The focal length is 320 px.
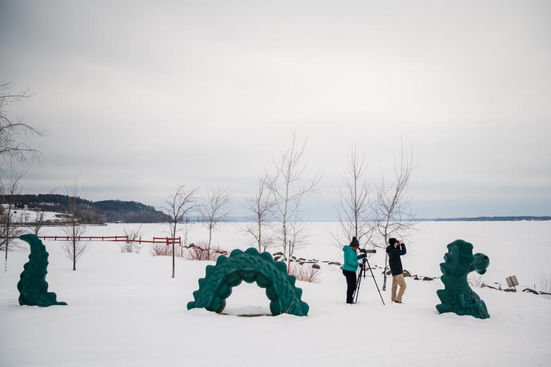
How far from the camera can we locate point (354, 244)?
347 inches

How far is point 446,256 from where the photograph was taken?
26.2ft

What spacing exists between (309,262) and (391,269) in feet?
42.2

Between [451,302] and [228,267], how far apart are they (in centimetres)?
536

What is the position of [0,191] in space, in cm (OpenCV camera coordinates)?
(-1280, 37, 1488)

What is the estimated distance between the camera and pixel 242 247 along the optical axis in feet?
102

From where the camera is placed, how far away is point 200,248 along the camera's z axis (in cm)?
2027

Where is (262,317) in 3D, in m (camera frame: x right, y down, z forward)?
(-0.27, 2.72, 6.48)

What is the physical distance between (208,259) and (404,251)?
13.8 metres

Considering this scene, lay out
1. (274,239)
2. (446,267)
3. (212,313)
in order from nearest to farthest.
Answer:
(212,313), (446,267), (274,239)

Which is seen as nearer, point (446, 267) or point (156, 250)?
point (446, 267)

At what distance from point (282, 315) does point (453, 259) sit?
447 centimetres

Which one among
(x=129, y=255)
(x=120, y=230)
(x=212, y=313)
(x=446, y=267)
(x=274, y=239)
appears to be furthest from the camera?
(x=120, y=230)

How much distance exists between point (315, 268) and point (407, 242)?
21.4m

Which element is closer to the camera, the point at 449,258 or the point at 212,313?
the point at 212,313

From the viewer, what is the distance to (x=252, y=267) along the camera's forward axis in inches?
266

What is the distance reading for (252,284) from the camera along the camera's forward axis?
12828 mm

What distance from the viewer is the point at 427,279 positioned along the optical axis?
17766 mm

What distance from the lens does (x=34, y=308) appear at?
648cm

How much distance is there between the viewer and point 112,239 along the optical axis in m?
37.7

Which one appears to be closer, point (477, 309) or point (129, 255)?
point (477, 309)

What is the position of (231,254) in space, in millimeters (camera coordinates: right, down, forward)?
(-969, 1571, 7062)

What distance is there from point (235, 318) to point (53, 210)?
19.0m
